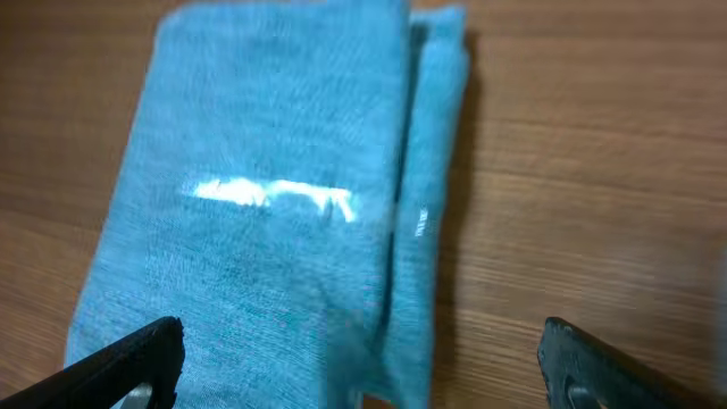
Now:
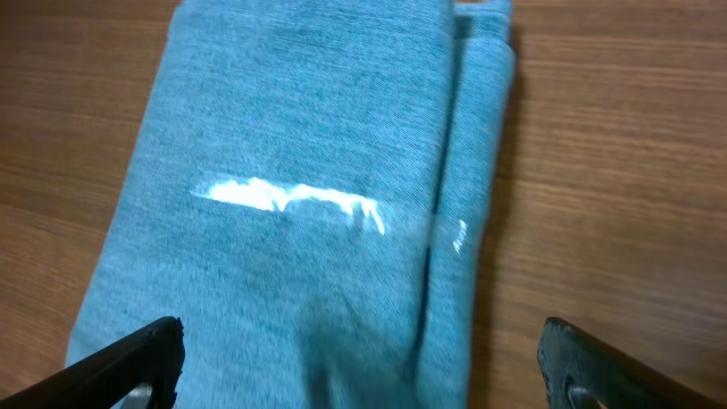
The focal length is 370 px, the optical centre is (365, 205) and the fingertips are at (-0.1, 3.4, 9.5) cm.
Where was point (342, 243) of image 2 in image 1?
[314, 231]
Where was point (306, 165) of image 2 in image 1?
[280, 162]
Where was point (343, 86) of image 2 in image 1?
[312, 91]
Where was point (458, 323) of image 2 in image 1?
[420, 300]
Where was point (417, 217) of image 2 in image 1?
[380, 205]
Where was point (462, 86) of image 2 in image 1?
[420, 87]
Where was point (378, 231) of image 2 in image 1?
[346, 219]
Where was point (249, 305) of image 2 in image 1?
[231, 290]
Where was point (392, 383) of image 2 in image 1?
[360, 354]
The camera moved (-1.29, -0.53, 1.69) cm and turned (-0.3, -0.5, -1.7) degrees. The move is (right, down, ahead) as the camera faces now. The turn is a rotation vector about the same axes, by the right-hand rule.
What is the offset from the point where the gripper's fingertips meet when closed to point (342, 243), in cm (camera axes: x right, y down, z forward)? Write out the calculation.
Match in image 1: (314, 231)
Lens distortion: small
Corrected for the turn = (314, 231) rotated by (0.3, 0.5, 1.7) degrees = (317, 228)
Disparity in x = 317 - 342 = -25 px
Pixels from centre = 317 - 365 = -48 px
Depth = (focal length * move right - pixels from centre * move ahead) / disparity = (370 * (-1.29) - (-48) * 1.69) / (-25) = (-477.3 - (-81.12)) / (-25) = -396.18 / (-25) = 15.8 cm
Right of the camera = (x - centre x) * depth / focal length = (342 - 365) * 15.8 / 370 = -1.0 cm
Down from the camera = (y - centre y) * depth / focal length = (243 - 205) * 15.8 / 370 = 1.6 cm
Offset = (right, down, depth) - fingertips = (-1.0, 1.6, 15.8) - (-0.1, 3.4, 9.5) = (-0.9, -1.8, 6.3) cm
Between the fingers? no
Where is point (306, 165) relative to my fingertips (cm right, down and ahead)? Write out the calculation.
Match in image 1: (280, 162)
Lens distortion: small
Corrected for the turn = (280, 162) rotated by (0.3, 0.5, 1.7) degrees = (285, 158)
Disparity in x = 285 - 306 = -21 px
Pixels from centre = 285 - 365 = -80 px
Depth = (focal length * move right - pixels from centre * move ahead) / disparity = (370 * (-1.29) - (-80) * 1.69) / (-21) = (-477.3 - (-135.2)) / (-21) = -342.1 / (-21) = 16.3 cm
Right of the camera = (x - centre x) * depth / focal length = (306 - 365) * 16.3 / 370 = -2.6 cm
Down from the camera = (y - centre y) * depth / focal length = (165 - 205) * 16.3 / 370 = -1.8 cm
Offset = (right, down, depth) - fingertips = (-2.6, -1.8, 16.3) - (-0.1, 3.4, 9.5) = (-2.5, -5.2, 6.8) cm
Between the fingers? no
